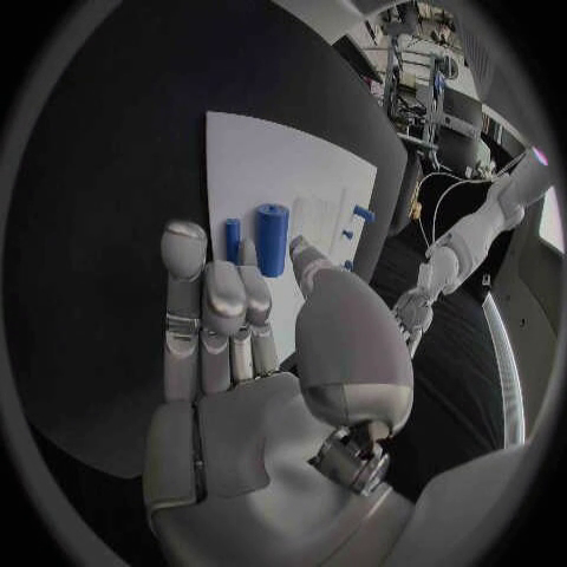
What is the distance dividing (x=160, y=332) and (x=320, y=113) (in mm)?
283

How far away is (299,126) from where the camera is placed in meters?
0.147

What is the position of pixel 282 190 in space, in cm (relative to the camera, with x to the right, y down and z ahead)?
(0.4, -8.4, 16.9)

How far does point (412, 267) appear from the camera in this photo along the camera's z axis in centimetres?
180.9

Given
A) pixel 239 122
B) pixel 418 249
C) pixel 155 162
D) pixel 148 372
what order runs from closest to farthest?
pixel 155 162
pixel 239 122
pixel 148 372
pixel 418 249

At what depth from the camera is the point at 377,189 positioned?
1.178 feet

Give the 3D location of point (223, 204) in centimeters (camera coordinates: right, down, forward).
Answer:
(-5.0, -5.7, 13.3)

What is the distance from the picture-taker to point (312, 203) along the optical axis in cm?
19.8

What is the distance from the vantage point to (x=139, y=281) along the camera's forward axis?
0.366 ft

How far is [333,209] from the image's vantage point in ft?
0.813

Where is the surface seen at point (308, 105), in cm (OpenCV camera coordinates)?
(3.5, -16.5, 14.0)

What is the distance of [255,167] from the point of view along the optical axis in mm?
136

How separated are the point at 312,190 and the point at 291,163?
0.169ft

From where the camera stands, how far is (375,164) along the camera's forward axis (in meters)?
0.298

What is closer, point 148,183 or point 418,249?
point 148,183

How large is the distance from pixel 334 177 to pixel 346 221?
3.74 inches

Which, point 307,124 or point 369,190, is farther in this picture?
point 369,190

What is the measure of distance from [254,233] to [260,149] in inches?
2.79

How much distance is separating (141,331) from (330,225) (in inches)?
11.62

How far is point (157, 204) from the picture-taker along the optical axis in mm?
99

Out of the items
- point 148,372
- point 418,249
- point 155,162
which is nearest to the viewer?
point 155,162

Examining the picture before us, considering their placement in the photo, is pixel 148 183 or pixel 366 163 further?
pixel 366 163

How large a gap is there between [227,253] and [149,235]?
2.83 inches
